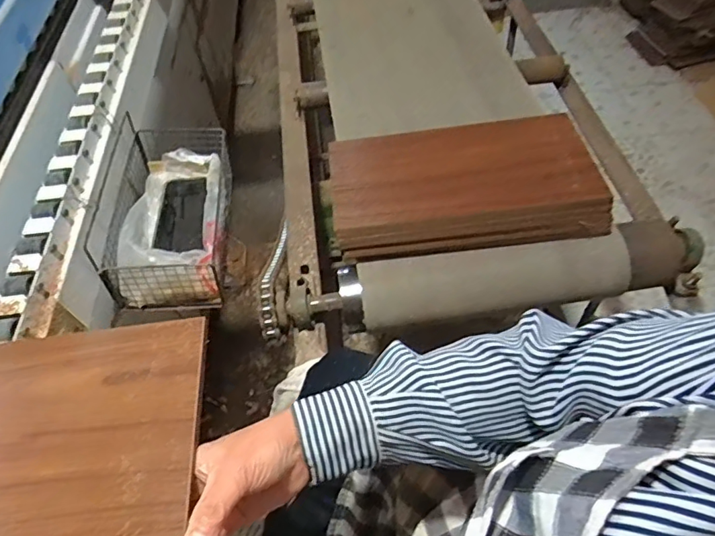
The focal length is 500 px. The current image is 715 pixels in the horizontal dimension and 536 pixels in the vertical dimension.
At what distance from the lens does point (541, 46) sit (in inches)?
52.61

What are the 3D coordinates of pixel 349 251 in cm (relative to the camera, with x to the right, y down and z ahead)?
(-1.2, -2.4, 74.2)

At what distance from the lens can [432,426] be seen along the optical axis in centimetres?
38.8

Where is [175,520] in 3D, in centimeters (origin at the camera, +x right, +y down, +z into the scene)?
(-12.2, 16.9, 33.6)

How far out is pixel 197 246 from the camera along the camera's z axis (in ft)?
2.245

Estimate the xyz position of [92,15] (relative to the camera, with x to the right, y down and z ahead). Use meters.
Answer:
(-0.491, -0.469, 0.930)

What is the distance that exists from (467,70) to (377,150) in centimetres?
34.8

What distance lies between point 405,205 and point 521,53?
992mm

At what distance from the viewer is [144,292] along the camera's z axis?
0.638m

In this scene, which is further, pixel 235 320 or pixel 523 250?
pixel 235 320

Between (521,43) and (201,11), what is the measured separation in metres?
1.111

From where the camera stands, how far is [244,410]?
1.370m

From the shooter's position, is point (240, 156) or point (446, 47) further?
point (240, 156)

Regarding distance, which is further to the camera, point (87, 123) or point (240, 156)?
point (240, 156)

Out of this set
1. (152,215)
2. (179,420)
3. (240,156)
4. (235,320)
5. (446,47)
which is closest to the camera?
(179,420)

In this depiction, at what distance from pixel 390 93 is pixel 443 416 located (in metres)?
0.773

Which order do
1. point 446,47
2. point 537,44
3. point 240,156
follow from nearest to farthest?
point 446,47 → point 537,44 → point 240,156

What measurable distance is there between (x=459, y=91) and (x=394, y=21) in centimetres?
35.9

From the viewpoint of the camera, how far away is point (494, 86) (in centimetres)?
99.7

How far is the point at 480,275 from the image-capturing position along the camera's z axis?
2.501ft

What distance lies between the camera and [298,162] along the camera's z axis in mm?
997

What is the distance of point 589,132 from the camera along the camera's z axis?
3.378ft

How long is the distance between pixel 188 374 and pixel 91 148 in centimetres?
39.0
